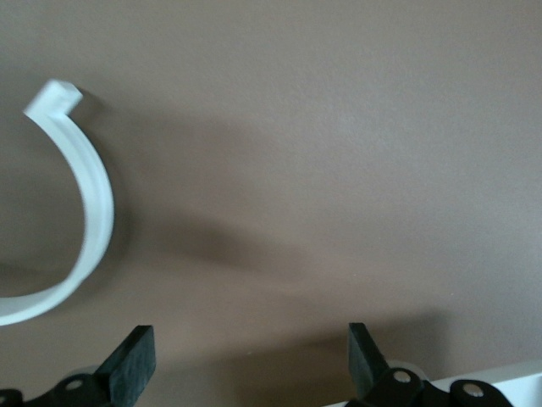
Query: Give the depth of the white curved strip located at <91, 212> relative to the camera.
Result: Approximately 20.5 cm.
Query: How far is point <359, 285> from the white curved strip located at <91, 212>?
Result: Approximately 19.9 cm.
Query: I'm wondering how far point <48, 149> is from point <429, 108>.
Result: Approximately 25.8 cm.
